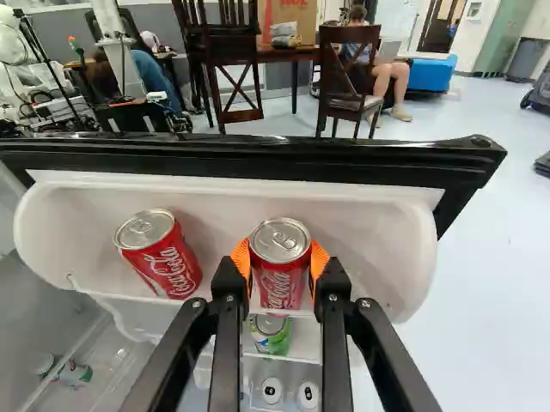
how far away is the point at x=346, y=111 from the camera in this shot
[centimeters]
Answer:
roughly 154.9 centimeters
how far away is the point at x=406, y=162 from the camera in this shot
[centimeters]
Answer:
roughly 15.3 centimeters
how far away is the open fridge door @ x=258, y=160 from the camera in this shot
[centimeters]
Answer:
roughly 16.2 centimeters
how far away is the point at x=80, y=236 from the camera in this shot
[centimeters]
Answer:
roughly 22.6 centimeters
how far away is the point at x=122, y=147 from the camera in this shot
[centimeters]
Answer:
roughly 16.9 centimeters
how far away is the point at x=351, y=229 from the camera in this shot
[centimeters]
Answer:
roughly 19.8 centimeters
